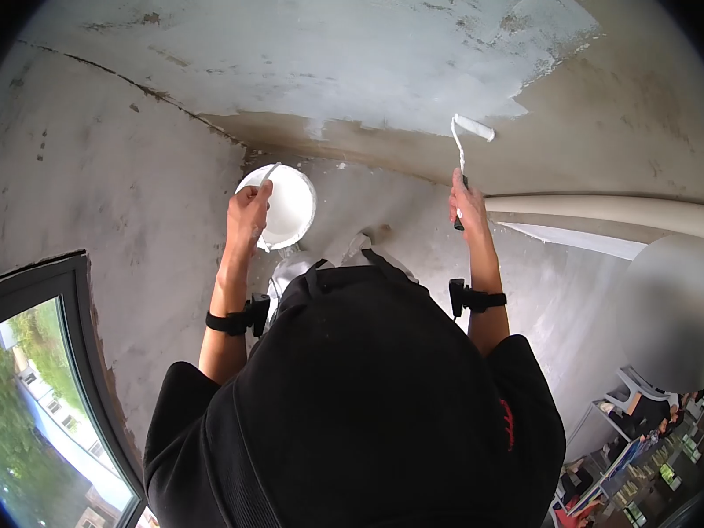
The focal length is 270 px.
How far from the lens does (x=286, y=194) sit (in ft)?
2.158

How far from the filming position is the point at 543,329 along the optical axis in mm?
1637

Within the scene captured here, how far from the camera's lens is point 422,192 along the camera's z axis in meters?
1.441

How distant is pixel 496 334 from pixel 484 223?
198mm

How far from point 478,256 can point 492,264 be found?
0.093ft

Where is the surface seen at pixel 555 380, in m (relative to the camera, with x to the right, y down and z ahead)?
(1.878, 1.032, 1.792)

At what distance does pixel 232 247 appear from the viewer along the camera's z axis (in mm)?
364

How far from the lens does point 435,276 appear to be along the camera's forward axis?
1.553 meters

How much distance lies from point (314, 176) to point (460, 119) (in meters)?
1.033

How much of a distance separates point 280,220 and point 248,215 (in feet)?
1.003

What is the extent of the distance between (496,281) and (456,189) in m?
0.182

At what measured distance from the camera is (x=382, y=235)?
58.26 inches

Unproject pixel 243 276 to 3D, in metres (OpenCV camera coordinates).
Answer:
(-0.161, 0.018, 0.379)

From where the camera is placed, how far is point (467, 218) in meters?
0.444

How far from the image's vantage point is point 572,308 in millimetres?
1618

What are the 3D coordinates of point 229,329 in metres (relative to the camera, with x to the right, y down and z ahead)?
(-0.179, 0.094, 0.360)

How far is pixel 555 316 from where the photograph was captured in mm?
1628
